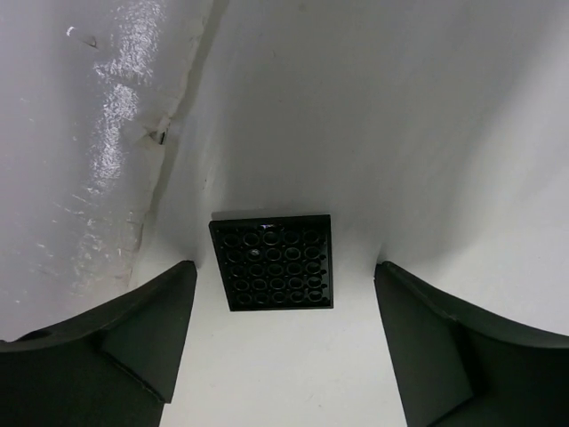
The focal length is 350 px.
[INFO] the spot at (508,258) z distance from camera: 141 mm
[INFO] the flat black square lego located at (272,261) distance from viewpoint: 144 mm
[INFO] the spot at (413,109) distance from viewpoint: 111 mm
[INFO] the spot at (300,252) minus the spot at (164,50) depth: 39 mm
[INFO] direct distance the flat black square lego located at (272,261)–the spot at (413,109): 78 mm
[INFO] the spot at (245,208) z distance from camera: 133 mm
[INFO] lens-to-spot at (1,225) distance: 136 mm
